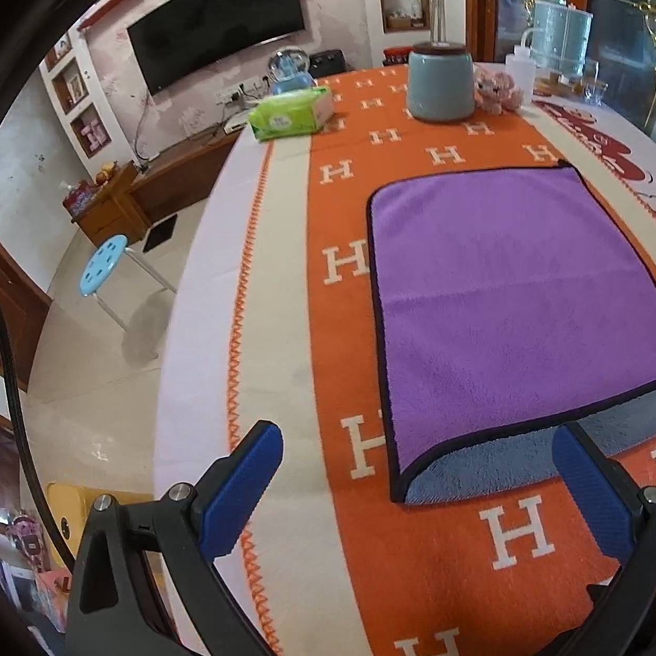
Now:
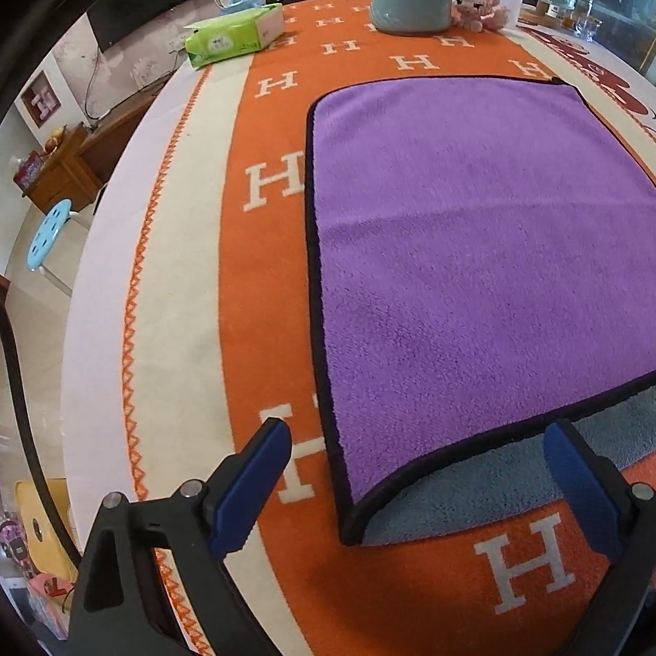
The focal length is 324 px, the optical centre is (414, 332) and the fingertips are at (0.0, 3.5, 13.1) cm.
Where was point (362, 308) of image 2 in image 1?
[411, 356]
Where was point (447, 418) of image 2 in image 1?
[463, 424]
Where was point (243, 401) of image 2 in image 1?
[329, 412]
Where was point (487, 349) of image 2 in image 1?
[490, 383]
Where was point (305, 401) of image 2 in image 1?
[373, 413]
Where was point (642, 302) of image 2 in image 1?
[609, 348]
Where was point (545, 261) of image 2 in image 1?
[534, 323]
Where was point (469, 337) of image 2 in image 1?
[479, 376]
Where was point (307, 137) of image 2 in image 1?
[368, 228]
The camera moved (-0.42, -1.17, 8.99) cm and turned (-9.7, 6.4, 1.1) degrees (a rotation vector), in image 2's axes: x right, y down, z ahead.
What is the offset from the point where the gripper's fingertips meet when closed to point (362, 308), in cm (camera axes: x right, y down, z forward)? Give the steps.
Same point in image 1: (411, 356)
Lens distortion: too large to triangulate
Depth: about 15.5 cm
Right of the camera = (x - centre x) * depth / focal length = (362 - 414) * 15.5 / 324 = -2.5 cm
Down from the camera = (y - centre y) * depth / focal length = (308 - 332) * 15.5 / 324 = -1.1 cm
Offset = (right, down, depth) - fingertips = (-2.5, -1.1, 15.5) - (0.0, 3.5, 13.1) = (-2.5, -4.6, 2.4) cm
Would the fingertips close on that exact spot? no
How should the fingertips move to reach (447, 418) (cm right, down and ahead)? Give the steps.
Same point in image 1: (463, 424)
Lens distortion: small
Corrected for the turn = (463, 424) rotated by (9.7, -6.4, -1.1) degrees = (427, 366)
Shift in y = 366 - 418 = -52 px
Pixels from centre = 366 - 332 = 34 px
Depth = (focal length * move down - pixels from centre * move ahead) / shift = (324 * (-1.17) - 34 * 8.99) / (-52) = (-379.08 - 305.66) / (-52) = -684.74 / (-52) = 13.2 cm
Right of the camera = (x - centre x) * depth / focal length = (447 - 414) * 13.2 / 324 = 1.3 cm
Down from the camera = (y - centre y) * depth / focal length = (418 - 332) * 13.2 / 324 = 3.5 cm
Offset = (right, down, depth) - fingertips = (1.3, 3.5, 13.2) - (0.0, 3.5, 13.1) = (1.3, 0.0, 0.1) cm
Would the fingertips close on that exact spot? yes
